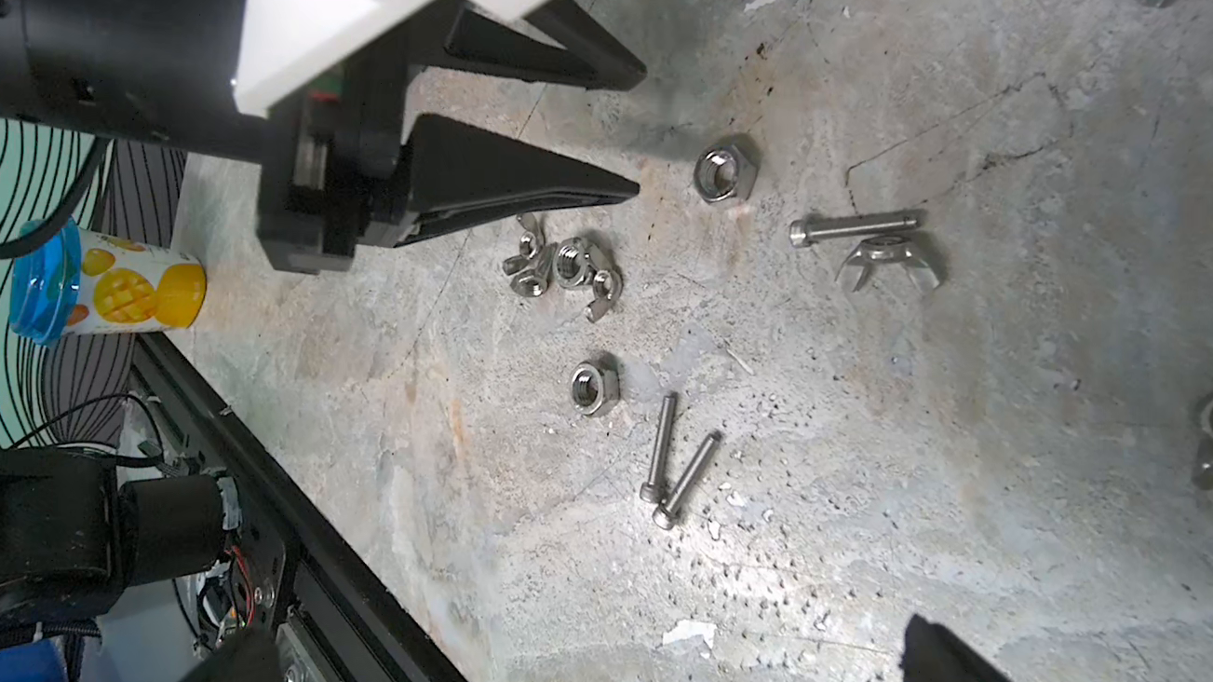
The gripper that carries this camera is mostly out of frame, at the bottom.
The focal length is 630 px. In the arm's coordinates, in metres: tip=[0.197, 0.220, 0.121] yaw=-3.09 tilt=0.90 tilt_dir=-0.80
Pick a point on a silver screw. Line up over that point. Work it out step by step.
Silver screw: at (811, 230)
Going straight down, the gripper lands at: (838, 547)
Offset right in the picture ≈ 0.000 m
Offset up in the picture ≈ 0.088 m
Picture right, in the arm's axes = (cos(yaw), sin(yaw)) = (cos(-3.09), sin(-3.09)) = (-0.999, -0.052)
Picture up, in the arm's axes = (-sin(yaw), cos(yaw)) = (0.052, -0.999)
Move = offset right * picture right + offset up * picture up = 0.000 * (-0.999, -0.052) + 0.088 * (0.052, -0.999) = (0.005, -0.088) m
Target = tip + move = (0.197, 0.220) + (0.005, -0.088) = (0.202, 0.132) m
Distance to move = sqrt(0.005^2 + (-0.088)^2) = 0.088 m
Lined up already (within 0.02 m)? 0.088 >= 0.02, so no
